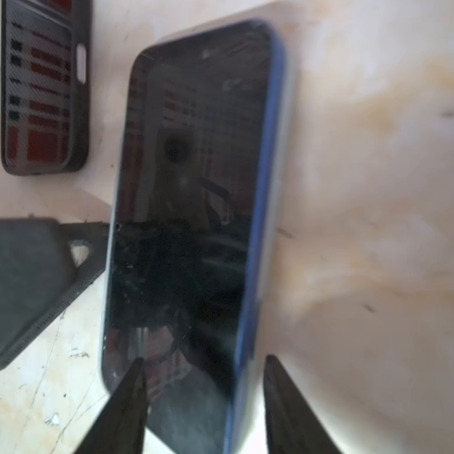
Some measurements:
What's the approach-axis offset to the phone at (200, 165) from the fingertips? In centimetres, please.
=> 4.2 cm.
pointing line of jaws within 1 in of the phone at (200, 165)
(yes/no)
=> No.
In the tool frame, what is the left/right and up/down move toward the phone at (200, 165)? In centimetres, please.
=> Right: 0.1 cm / up: 5.2 cm.
